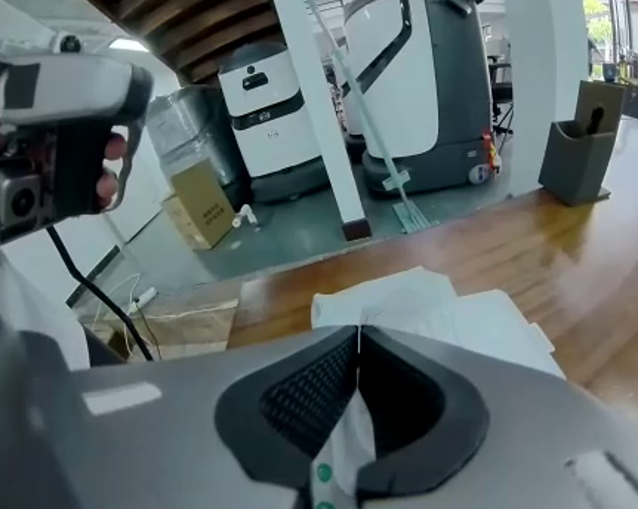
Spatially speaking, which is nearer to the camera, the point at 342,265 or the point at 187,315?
the point at 342,265

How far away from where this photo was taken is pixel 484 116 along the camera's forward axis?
75.6cm

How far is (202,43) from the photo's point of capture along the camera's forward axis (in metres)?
1.545

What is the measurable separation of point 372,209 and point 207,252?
3.608ft

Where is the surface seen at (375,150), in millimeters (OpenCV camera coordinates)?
(297, -567, 1101)

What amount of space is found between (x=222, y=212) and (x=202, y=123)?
2.352ft

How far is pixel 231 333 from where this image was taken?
256 millimetres

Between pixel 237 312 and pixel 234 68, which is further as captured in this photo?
pixel 234 68

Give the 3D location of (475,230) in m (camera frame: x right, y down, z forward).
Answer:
(0.190, -0.025, 0.231)

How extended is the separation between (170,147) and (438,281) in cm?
201.9

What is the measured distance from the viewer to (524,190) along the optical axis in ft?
2.313

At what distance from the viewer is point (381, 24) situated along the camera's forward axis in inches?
24.69

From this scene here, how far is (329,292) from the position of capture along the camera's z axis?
0.252 meters

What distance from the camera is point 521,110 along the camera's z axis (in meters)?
0.540

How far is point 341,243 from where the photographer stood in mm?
1067

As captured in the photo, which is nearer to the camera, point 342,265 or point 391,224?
point 342,265

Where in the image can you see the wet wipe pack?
(344,460)

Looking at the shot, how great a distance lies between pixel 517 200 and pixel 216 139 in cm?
191.0
